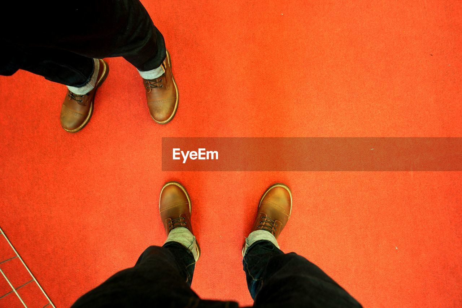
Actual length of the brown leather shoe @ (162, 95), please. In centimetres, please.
Approx. 26.7 centimetres.

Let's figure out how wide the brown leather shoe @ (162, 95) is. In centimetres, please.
Approx. 11.3 centimetres.

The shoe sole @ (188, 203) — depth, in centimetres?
Approx. 99.7 centimetres.

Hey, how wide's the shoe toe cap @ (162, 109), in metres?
Approx. 0.107 metres.

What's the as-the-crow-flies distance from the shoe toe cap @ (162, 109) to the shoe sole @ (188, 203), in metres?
Approx. 0.361 metres.

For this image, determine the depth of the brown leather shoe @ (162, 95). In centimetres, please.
Approx. 98.5 centimetres.

